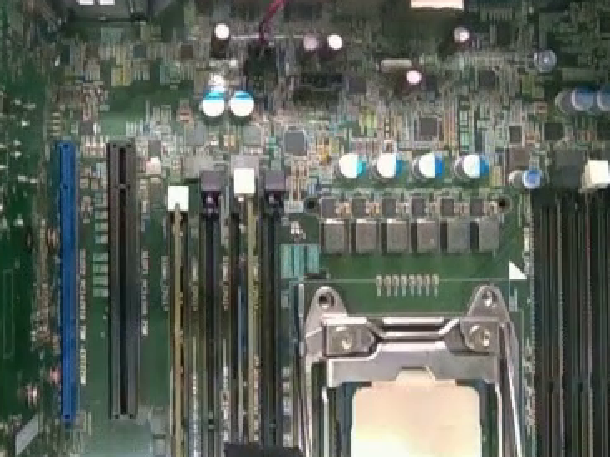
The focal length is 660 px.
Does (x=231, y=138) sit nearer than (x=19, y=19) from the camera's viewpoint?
No

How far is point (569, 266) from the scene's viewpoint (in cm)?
23.6

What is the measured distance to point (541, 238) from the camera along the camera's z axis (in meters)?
0.236

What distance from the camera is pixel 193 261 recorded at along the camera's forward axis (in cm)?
21.6

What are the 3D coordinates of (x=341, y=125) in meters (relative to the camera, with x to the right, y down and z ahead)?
(0.012, -0.035, 0.227)

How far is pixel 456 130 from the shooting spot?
234 mm

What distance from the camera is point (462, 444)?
225mm

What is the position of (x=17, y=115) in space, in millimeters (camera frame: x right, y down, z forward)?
(-71, -28, 155)

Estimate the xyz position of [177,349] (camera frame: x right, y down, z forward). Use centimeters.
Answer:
(-3.8, 3.6, 19.2)

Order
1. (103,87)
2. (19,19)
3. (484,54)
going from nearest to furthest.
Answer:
(19,19), (103,87), (484,54)

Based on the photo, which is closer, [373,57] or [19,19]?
[19,19]

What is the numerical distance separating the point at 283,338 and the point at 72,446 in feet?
0.260

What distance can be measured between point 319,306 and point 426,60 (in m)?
0.092

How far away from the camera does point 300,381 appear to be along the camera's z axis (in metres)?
0.223

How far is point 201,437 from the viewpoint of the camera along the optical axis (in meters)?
0.216

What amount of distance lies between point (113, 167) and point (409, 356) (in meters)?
0.115

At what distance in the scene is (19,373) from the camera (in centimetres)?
15.6

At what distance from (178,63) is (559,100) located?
13.2 centimetres

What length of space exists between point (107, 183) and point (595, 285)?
169 mm

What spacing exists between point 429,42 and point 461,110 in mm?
26

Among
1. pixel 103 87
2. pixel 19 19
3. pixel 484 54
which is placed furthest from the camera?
pixel 484 54

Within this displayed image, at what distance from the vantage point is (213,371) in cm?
21.7
